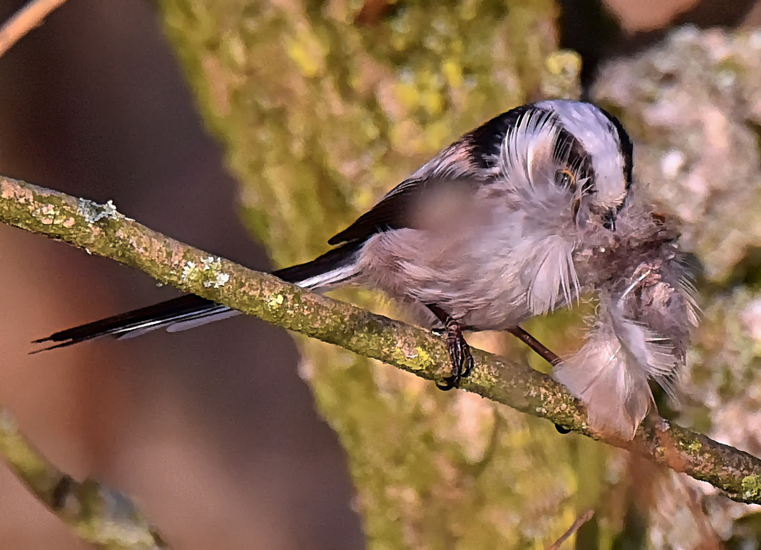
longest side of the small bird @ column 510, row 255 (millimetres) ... 136
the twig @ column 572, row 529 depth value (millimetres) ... 223
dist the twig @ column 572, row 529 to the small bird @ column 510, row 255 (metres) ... 0.061
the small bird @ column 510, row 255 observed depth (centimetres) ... 21.6
